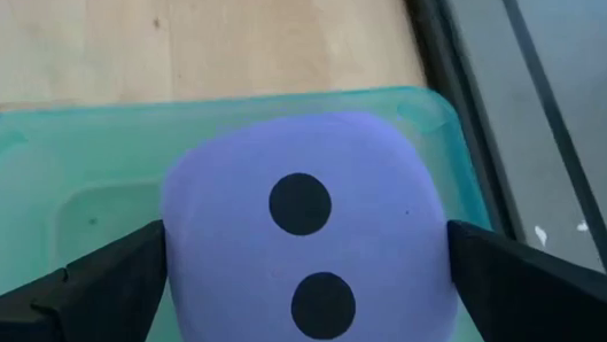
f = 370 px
how far left or right do the fingers have to go to be in line with the green tray at <38, 183>
Use inches. Just the number. Use signs: + is right.
-4.9
Give the depth of the green tray at <38, 183> relative to the camera. Use inches. Just the number.
7.1
